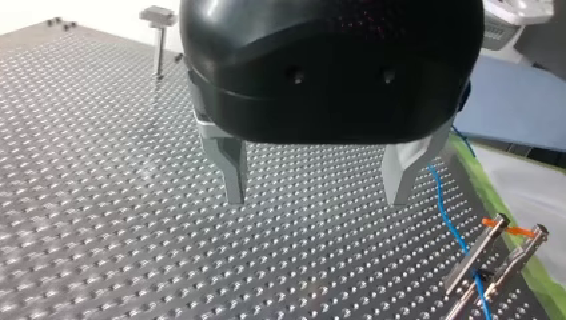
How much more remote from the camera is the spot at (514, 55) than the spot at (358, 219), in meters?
0.917
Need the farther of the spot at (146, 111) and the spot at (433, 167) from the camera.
spot at (433, 167)
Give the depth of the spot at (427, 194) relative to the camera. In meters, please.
0.597
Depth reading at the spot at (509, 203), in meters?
0.656
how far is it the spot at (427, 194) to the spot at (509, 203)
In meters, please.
0.163
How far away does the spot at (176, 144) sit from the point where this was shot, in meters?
0.519
